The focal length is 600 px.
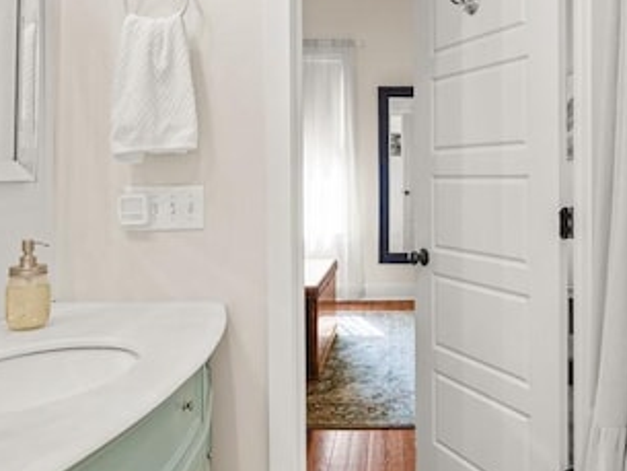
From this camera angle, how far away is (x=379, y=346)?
4270 mm

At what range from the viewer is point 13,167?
5.35 ft

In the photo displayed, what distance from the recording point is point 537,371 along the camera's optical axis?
5.84 ft

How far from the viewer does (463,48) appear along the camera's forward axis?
2000 millimetres

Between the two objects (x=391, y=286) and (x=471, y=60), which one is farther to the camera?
(x=391, y=286)

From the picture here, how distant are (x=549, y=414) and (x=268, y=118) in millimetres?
1193

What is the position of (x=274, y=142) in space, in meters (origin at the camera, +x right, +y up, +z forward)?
(-0.10, 0.26, 1.66)

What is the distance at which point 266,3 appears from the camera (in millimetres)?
1630

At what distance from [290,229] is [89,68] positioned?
2.39ft

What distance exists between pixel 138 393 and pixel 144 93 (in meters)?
0.88

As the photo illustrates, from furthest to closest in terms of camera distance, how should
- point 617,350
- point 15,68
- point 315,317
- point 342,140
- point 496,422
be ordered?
point 342,140
point 315,317
point 496,422
point 15,68
point 617,350

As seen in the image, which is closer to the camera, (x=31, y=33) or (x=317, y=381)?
(x=31, y=33)

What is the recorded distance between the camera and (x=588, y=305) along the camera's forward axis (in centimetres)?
161

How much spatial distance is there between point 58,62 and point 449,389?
1657mm

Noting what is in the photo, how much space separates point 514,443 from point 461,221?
735 mm

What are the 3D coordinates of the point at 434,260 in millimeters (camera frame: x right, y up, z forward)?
(466, -90, 2238)

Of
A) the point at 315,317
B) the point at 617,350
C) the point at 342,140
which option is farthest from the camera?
the point at 342,140

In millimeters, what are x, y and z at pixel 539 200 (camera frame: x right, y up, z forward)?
(684, 105, 1721)

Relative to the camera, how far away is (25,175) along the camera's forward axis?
1.67 metres

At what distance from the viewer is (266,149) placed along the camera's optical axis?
66.5 inches

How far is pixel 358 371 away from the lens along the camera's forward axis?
3.80 meters

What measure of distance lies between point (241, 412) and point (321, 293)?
2199 mm

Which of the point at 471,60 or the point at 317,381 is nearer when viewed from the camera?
the point at 471,60
